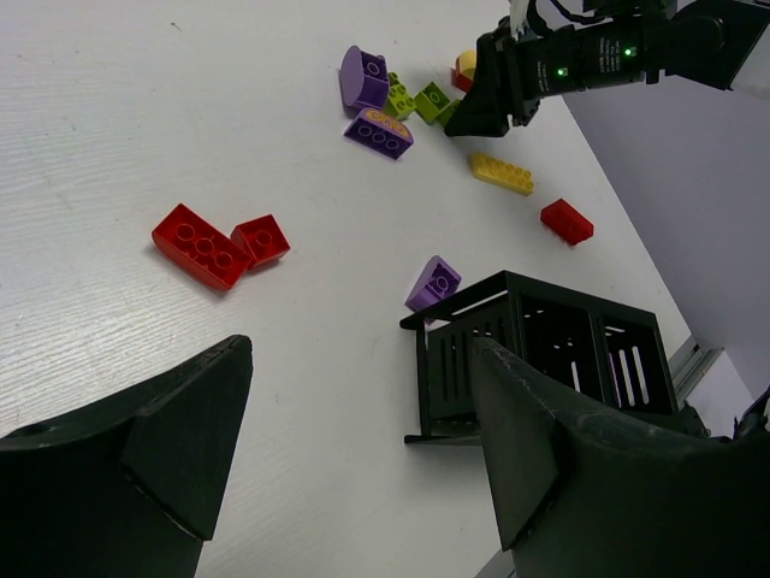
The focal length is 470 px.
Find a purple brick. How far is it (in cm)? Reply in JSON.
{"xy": [373, 129], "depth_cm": 46.3}
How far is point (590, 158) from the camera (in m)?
0.738
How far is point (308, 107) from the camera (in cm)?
45.6
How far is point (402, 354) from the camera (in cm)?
42.0
